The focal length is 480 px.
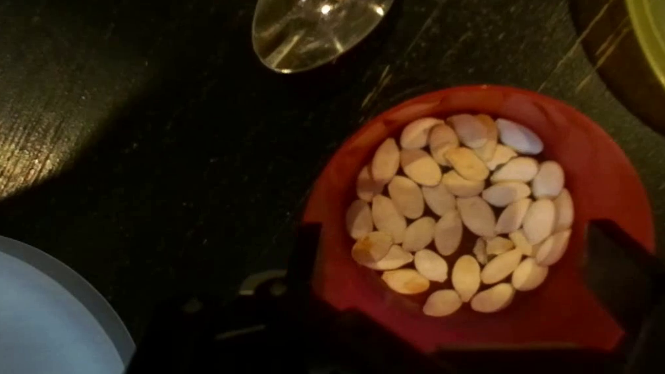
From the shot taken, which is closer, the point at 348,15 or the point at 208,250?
the point at 348,15

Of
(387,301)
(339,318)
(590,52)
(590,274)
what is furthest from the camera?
(387,301)

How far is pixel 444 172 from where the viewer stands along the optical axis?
190 mm

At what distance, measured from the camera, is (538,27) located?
7.14 inches

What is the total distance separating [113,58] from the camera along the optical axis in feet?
0.67

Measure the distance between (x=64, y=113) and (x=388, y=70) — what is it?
139mm

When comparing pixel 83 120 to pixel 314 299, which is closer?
pixel 314 299

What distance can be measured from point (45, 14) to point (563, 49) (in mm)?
208

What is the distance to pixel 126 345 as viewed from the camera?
235 mm

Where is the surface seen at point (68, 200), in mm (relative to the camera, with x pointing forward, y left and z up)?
(225, 117, -6)

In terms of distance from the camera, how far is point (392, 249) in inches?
7.80

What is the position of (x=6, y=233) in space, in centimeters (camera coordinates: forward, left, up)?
(23.3, 14.9, -2.1)

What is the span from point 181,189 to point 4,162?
0.08 m

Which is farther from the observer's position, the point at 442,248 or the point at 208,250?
the point at 208,250

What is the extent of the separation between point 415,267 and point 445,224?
0.02 metres

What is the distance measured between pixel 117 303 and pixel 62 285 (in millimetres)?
25

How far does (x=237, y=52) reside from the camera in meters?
0.20

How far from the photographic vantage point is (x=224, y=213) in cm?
21.7

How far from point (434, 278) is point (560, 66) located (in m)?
0.10

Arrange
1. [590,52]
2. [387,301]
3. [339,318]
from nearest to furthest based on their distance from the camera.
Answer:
[339,318] → [590,52] → [387,301]

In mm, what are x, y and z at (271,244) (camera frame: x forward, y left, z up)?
(219, 27, -26)

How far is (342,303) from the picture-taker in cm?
19.8

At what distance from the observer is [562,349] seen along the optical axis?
0.307ft
